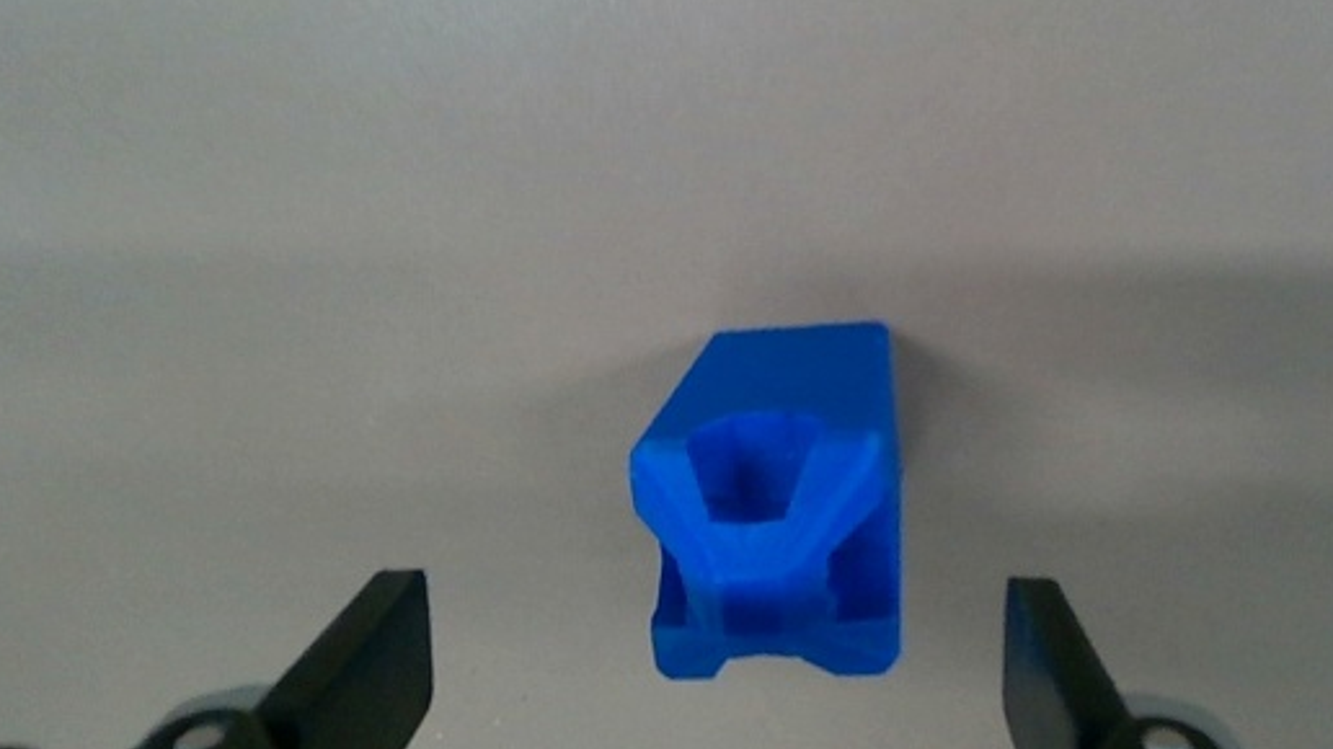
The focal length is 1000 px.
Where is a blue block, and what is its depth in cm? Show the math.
Pixel: (765, 471)
Opposite edges: (637, 505), (898, 497)
Size in the image = sqrt((898 - 637)**2 + (505 - 497)**2) = 261 px
Actual size ~ 4.7 cm
Depth = focal length * actual size / size in the image = 1000 * 4.7 / 261 = 18.0 cm
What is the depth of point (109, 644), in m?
0.286
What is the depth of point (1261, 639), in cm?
25.4
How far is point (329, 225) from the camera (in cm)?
26.0
